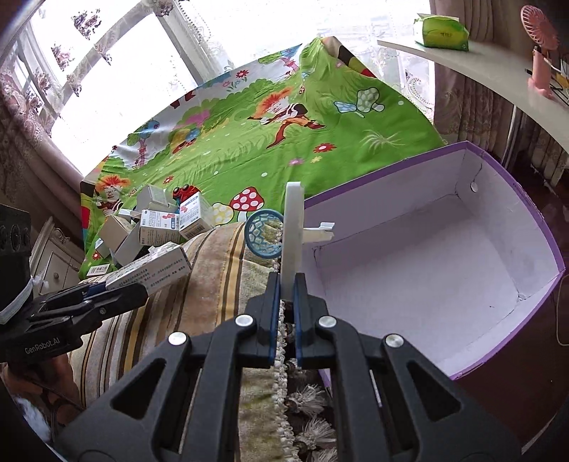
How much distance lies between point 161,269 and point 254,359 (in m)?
0.12

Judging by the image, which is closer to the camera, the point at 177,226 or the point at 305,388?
the point at 305,388

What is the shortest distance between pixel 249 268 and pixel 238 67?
722 mm

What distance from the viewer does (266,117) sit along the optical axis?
0.50 metres

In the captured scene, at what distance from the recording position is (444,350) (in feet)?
0.61

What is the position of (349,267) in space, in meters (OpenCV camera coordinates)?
(0.089, 0.068, 0.308)

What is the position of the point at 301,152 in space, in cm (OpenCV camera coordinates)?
(2.2, -11.5, 35.3)

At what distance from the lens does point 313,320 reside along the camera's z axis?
82 millimetres

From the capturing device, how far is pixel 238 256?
0.20m

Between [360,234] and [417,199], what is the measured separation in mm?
112

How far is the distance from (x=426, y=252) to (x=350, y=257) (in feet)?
0.39

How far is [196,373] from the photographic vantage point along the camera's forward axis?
0.201 feet

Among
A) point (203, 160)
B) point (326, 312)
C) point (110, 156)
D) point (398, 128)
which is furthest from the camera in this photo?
point (110, 156)

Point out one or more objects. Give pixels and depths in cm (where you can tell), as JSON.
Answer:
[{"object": "toy basketball backboard", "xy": [292, 227], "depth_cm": 10.9}, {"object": "blue hoop", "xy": [263, 232]}, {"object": "open purple box", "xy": [427, 263], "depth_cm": 26.5}]

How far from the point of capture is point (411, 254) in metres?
0.28

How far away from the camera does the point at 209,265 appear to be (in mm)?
187

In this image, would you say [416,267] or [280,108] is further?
[280,108]

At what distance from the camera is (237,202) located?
1.095 feet
